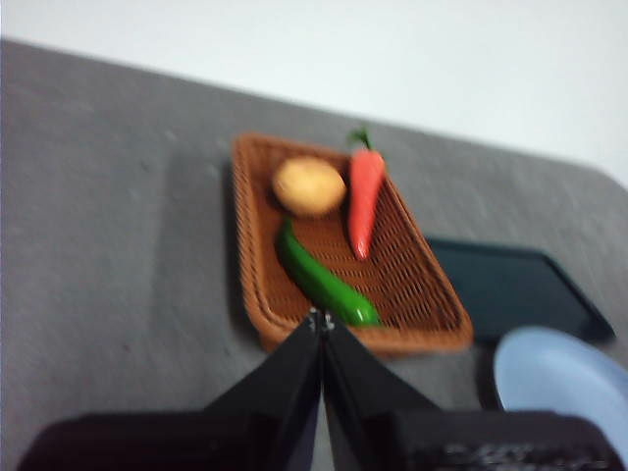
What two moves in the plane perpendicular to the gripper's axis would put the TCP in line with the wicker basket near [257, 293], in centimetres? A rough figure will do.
The sideways and vertical offset from the gripper's axis to the wicker basket near [257, 293] is 5 centimetres to the left and 8 centimetres down.

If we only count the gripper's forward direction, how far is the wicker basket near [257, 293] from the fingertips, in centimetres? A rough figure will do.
Looks like 17 centimetres.

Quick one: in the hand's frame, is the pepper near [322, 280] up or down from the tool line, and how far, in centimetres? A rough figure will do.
The up/down offset of the pepper near [322, 280] from the tool axis, in the tool frame, is 10 centimetres down.

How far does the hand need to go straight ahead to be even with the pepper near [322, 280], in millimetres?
Something like 243 millimetres.

